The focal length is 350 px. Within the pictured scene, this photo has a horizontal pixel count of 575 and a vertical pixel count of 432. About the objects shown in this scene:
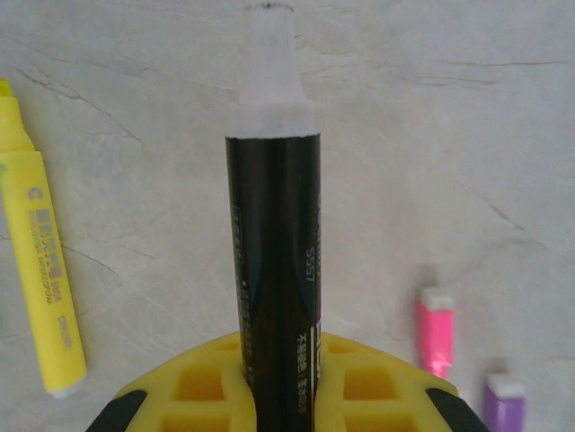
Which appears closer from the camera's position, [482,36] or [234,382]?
[234,382]

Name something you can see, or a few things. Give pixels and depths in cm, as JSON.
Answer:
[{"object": "purple cap", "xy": [503, 400], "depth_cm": 14.9}, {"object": "pink cap", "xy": [436, 328], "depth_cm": 14.0}, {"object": "black pen", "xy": [274, 261], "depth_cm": 5.6}, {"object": "yellow highlighter", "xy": [40, 271], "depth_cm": 13.1}]

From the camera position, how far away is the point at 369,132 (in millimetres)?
138

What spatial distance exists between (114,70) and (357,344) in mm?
127

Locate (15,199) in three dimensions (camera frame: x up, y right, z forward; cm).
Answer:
(0.6, -9.6, 12.6)

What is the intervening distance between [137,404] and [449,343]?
0.126 metres

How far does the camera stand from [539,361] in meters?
0.157

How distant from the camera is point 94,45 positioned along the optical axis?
130 mm

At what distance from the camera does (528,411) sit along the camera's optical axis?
0.162 metres

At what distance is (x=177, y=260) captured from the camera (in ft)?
0.477

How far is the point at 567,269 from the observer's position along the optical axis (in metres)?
0.150

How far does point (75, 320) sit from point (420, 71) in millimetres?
170

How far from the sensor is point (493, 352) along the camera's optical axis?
0.156 metres

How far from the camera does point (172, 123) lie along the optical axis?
13.6cm

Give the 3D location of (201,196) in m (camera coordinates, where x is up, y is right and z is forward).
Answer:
(0.008, -0.032, 0.141)

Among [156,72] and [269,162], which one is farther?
[156,72]

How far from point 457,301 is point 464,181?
0.051 m

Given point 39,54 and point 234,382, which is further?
point 39,54
